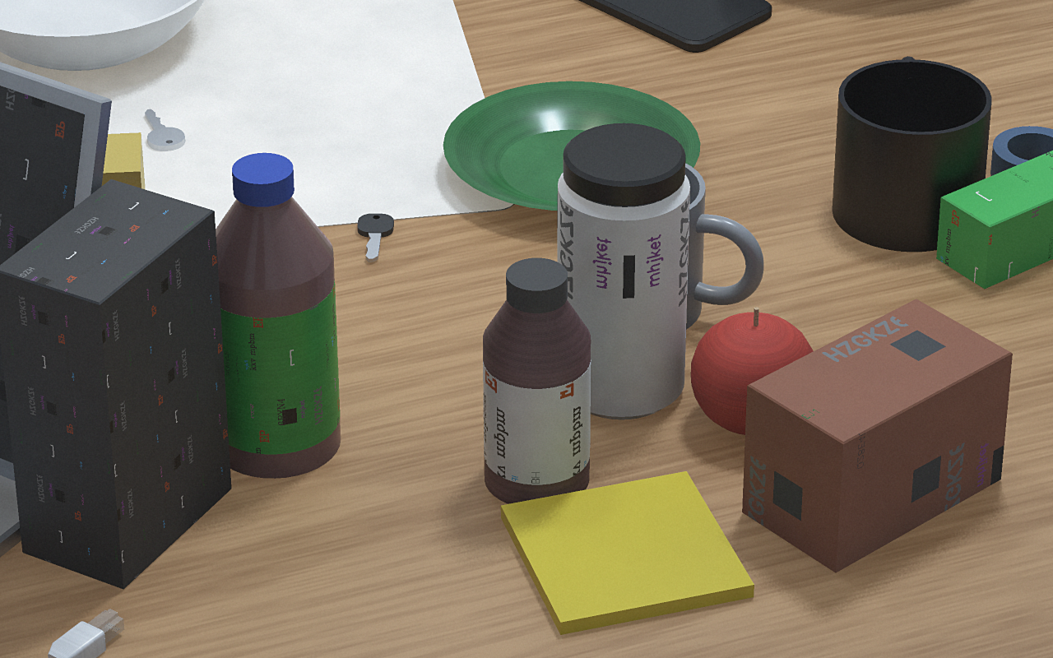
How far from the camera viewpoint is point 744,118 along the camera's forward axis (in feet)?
6.67

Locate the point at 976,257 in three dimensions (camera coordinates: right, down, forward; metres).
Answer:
(0.246, -0.039, 1.870)

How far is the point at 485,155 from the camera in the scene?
1.98 m

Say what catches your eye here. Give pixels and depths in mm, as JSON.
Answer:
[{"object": "key", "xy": [163, 134], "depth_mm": 2009}, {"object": "box", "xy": [875, 433], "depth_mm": 1633}]

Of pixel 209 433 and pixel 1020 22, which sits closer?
pixel 209 433

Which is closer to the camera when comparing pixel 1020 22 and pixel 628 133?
pixel 628 133

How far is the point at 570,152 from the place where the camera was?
171.4 cm

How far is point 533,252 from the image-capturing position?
1907 millimetres

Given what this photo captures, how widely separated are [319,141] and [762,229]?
0.896 ft

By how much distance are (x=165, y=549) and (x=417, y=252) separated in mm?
300

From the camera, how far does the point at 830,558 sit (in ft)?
5.45

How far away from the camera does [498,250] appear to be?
6.265 feet

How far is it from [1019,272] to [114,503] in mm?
549

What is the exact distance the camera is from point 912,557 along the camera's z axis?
167.3 cm

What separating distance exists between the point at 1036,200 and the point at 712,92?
26.0 centimetres

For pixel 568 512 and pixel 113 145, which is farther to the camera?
pixel 113 145

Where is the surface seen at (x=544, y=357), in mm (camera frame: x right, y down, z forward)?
(9, 14, 1660)

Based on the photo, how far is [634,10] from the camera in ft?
6.98
